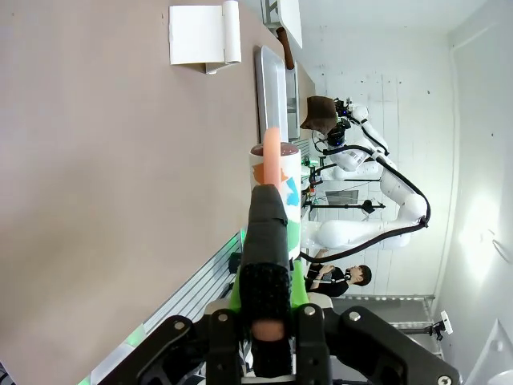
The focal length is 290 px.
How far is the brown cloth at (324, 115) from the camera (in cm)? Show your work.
Physical size: about 11.4 cm
Edge pixels: (308, 111), (337, 118)
Size in pixels = sqrt((337 - 308)^2 + (118 - 111)^2) = 30 px
Depth = focal length * physical size / size in pixels = 290 * 11.4 / 30 = 110.2 cm
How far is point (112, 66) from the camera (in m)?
0.280
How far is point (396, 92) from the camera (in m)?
3.376
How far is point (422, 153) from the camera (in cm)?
344.9
